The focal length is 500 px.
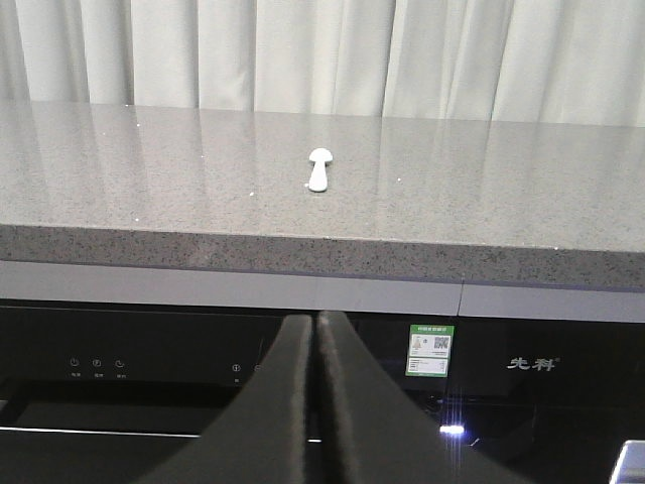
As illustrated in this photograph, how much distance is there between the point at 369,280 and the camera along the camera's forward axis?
0.501 metres

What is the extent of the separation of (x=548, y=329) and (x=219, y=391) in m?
0.356

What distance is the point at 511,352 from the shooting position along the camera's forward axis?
53.2 cm

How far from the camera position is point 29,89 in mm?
1086

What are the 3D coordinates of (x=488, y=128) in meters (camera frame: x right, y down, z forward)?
(0.344, -0.179, 0.974)

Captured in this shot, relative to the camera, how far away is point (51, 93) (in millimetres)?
1096

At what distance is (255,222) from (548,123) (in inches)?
31.21

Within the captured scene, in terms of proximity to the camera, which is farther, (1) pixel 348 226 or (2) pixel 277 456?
(1) pixel 348 226

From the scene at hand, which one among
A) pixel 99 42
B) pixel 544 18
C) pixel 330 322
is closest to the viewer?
pixel 330 322

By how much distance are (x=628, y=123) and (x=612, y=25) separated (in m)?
0.203

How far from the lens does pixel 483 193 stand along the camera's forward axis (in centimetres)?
61.0

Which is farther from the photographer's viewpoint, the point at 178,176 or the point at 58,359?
the point at 178,176

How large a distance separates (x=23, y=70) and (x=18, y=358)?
31.14 inches

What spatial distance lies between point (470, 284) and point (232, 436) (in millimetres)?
462

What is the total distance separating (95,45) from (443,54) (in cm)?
71.2

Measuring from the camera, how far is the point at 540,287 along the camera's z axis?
49.9 cm

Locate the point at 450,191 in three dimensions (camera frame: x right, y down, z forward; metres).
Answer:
(0.172, -0.037, 0.615)

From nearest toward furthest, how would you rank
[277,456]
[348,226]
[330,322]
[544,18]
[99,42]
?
[277,456] < [330,322] < [348,226] < [544,18] < [99,42]

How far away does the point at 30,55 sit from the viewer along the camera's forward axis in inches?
41.71

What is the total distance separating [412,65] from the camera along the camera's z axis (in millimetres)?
1018

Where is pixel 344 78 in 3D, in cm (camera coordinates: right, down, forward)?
(7.1, -29.4, 103.4)

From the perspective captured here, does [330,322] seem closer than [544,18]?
Yes

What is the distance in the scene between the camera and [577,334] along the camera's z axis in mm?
521
